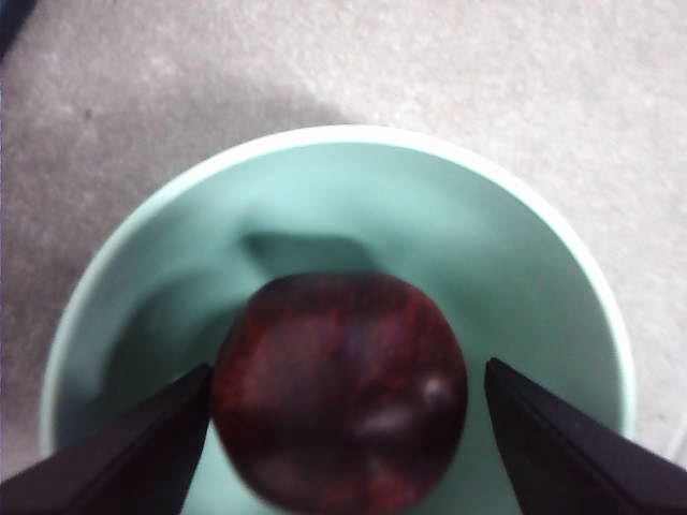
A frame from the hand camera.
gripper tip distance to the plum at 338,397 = 3.0 cm
